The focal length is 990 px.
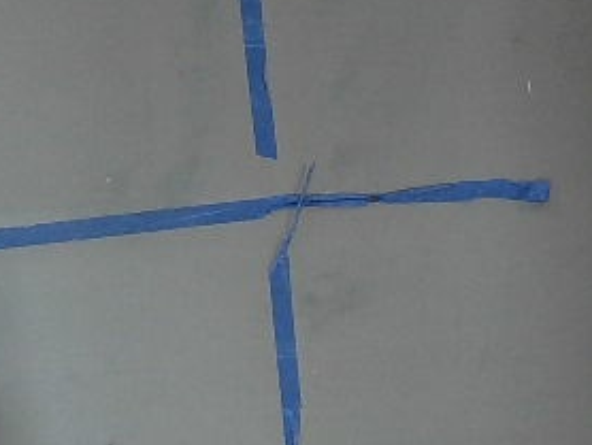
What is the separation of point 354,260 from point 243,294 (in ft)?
0.18

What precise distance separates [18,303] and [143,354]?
0.07 m

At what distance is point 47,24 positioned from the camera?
459mm

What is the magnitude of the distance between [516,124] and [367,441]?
170mm

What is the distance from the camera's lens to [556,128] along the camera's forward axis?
491 millimetres

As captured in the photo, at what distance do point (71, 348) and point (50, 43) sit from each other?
145 mm

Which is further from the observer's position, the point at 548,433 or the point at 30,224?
the point at 548,433

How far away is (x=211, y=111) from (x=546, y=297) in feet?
0.61

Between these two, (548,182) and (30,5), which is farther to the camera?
(548,182)

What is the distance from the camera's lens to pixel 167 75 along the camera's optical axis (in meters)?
0.47

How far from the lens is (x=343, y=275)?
0.48 m

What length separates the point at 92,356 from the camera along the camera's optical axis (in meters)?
0.47

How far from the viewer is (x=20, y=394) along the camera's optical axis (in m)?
0.47

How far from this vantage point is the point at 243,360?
0.48 meters

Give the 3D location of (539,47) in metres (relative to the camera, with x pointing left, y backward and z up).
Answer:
(-0.115, -0.487, 0.082)

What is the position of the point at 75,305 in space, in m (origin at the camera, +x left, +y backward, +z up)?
(0.106, -0.470, -0.040)

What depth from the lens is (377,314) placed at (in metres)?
0.49

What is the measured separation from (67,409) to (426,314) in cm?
18.3

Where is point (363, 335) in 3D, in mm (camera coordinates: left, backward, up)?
(-33, -487, -56)

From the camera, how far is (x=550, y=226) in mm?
494
